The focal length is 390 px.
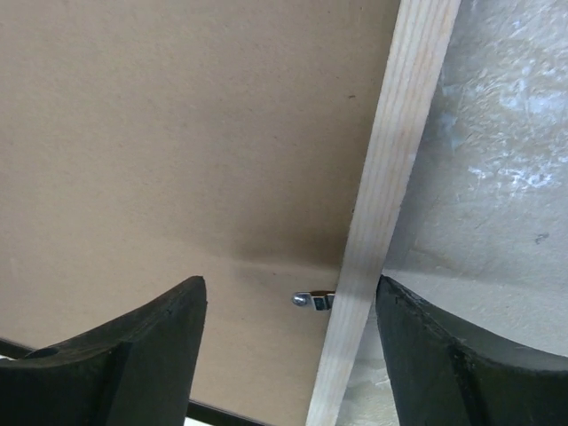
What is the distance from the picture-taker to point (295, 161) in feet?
0.481

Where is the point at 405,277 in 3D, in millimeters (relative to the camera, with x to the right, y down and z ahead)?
(51, 27, 159)

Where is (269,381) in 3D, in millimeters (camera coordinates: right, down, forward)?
(-8, 92, 209)

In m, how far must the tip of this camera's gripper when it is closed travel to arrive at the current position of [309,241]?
0.023

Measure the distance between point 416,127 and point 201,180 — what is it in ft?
0.287

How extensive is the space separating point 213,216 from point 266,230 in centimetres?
2.4

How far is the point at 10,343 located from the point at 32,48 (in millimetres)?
204

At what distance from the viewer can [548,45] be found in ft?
0.357

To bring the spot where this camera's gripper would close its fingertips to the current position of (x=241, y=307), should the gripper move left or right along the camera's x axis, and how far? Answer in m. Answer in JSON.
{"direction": "left", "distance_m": 0.023}

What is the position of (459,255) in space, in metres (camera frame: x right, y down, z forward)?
(0.068, 0.016, 0.148)

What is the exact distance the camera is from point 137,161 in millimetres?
164

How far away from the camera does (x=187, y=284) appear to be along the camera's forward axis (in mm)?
131

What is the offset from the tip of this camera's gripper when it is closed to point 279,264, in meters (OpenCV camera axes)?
(-0.004, -0.006, 0.023)

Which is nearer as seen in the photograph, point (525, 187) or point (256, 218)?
point (525, 187)

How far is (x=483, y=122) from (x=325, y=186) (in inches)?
2.29

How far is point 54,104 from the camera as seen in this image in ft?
0.530

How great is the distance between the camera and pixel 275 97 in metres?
0.137

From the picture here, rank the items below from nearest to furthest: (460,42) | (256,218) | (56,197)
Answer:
(460,42) < (256,218) < (56,197)

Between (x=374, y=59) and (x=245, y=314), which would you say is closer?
(x=374, y=59)

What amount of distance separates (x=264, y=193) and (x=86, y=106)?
8.0cm

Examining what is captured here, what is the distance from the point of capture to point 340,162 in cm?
14.2

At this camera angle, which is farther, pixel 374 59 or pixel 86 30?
pixel 86 30

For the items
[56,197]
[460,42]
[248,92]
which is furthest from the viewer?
[56,197]

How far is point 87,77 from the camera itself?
0.498ft

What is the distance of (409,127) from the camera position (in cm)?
11.9

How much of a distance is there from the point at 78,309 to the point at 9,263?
4.6 centimetres

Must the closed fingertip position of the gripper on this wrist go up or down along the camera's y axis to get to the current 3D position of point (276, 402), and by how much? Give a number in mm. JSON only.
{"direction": "down", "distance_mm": 79}
